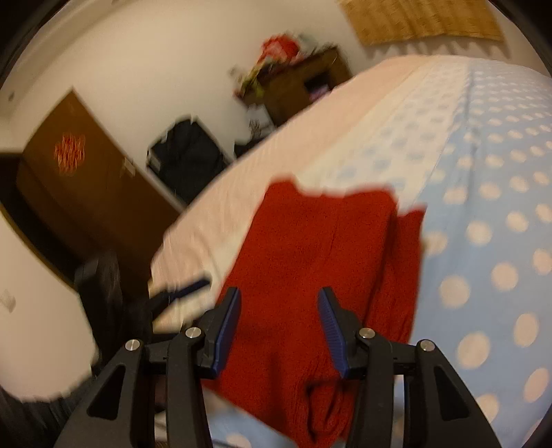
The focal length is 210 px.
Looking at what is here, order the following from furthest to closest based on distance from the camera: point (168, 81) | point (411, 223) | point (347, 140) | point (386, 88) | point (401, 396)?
point (168, 81), point (386, 88), point (347, 140), point (411, 223), point (401, 396)

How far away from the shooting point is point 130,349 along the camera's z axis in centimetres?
6.1

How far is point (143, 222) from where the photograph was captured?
1523mm

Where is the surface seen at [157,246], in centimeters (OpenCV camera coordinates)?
(-105.1, 7.9, 162.8)

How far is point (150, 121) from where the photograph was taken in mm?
1453

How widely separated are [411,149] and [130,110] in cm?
211.4

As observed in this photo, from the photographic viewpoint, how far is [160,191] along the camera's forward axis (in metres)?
1.694

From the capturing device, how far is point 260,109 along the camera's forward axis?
5.687 ft

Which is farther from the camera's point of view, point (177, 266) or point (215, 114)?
point (215, 114)

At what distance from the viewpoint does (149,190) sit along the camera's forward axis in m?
1.552

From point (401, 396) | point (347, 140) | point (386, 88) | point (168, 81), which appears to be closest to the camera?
point (401, 396)

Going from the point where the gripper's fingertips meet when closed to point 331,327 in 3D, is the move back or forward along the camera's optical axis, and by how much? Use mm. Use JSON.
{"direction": "back", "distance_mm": 39}

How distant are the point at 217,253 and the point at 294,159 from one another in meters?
0.253

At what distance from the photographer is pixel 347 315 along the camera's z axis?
3.50 inches

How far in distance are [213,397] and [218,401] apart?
1.1 centimetres

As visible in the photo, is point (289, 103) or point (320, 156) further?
point (289, 103)

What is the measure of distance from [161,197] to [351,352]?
6.324 feet

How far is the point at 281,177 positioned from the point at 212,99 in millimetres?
1875

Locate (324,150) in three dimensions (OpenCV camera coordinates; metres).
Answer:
(0.094, -0.178, 0.400)

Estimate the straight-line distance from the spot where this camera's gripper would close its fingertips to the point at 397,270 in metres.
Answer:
0.110

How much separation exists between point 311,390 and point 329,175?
12.00 inches

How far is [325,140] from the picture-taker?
42.4 centimetres

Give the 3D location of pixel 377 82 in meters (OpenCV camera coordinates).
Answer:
(0.358, -0.555, 0.547)

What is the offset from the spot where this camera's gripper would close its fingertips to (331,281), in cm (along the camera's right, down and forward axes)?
(4.3, 0.0, 4.0)

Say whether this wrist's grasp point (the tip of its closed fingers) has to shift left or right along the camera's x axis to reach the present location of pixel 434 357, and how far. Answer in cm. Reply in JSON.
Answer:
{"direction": "right", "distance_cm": 5.7}

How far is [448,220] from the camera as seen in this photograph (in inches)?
6.76

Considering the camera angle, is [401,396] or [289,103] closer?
[401,396]
